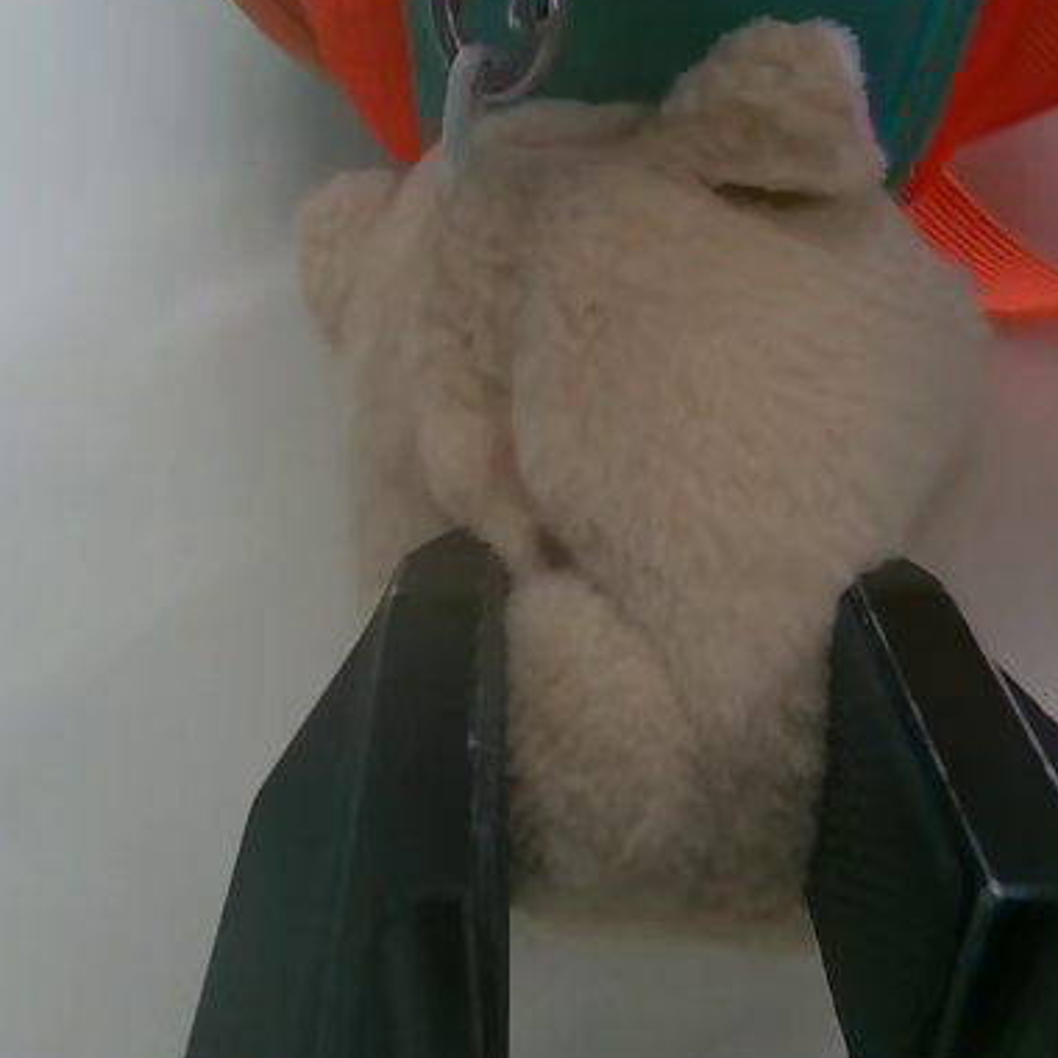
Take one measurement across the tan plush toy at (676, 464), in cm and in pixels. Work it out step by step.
Physical size ~ 6.7 cm
Endpoints: (552, 101), (809, 855)
Size in pixels = sqrt((809 - 552)**2 + (855 - 101)**2) = 797 px
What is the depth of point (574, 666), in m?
0.079
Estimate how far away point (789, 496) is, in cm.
8.0
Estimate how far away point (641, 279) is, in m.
0.088
